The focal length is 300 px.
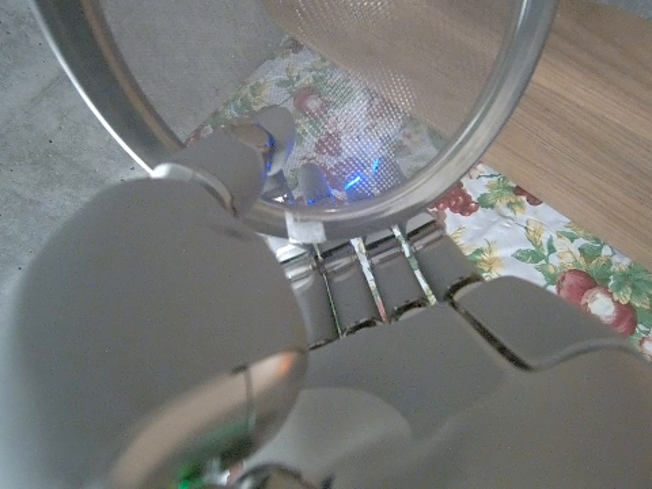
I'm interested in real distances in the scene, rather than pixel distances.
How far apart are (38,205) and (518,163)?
0.876m

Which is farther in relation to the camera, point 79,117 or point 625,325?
point 79,117

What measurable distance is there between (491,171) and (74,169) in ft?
2.590

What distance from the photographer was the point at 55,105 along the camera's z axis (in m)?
0.586

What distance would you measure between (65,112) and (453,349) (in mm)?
767

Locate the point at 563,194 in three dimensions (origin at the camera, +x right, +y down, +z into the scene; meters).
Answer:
(0.327, -0.063, 0.390)

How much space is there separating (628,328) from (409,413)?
0.479m

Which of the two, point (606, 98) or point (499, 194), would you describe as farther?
point (499, 194)

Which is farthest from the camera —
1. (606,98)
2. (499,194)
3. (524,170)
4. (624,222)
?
(499,194)

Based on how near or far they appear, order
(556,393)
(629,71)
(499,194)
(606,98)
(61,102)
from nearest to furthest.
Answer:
1. (556,393)
2. (629,71)
3. (606,98)
4. (499,194)
5. (61,102)

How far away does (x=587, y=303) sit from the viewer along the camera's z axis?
1.216ft

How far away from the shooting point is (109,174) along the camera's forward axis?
705 mm

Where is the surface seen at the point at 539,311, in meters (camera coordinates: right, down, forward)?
(0.047, 0.014, 0.062)

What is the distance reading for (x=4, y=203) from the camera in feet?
2.047

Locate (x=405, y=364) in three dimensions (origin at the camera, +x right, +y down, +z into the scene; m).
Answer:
(0.016, 0.023, 0.060)

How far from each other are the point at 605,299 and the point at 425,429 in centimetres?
47.7

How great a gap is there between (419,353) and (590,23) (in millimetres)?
339

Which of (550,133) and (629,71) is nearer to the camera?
(629,71)

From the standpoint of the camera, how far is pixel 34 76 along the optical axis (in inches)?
21.66

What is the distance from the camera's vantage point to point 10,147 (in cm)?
58.2

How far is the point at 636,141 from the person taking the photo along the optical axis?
274mm

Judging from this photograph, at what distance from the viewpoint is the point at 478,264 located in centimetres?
43.2

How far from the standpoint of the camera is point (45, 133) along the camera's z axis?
60.1 cm
